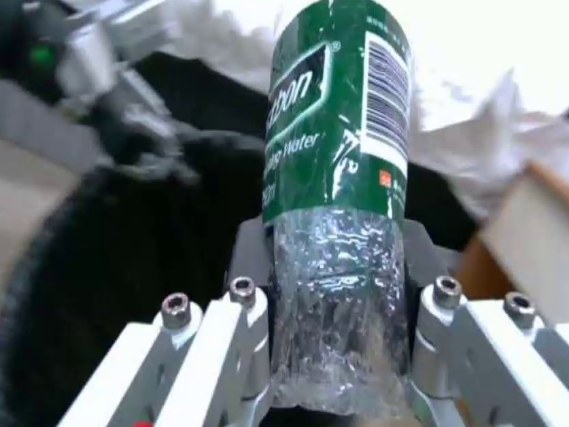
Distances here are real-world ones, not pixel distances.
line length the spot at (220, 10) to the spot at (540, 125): 75 cm
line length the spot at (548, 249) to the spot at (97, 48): 77 cm
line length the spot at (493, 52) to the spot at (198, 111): 55 cm
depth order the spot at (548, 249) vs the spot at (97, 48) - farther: The spot at (548, 249)
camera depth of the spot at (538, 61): 76 cm
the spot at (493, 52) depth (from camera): 56 cm
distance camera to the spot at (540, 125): 76 cm
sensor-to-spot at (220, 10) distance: 54 cm
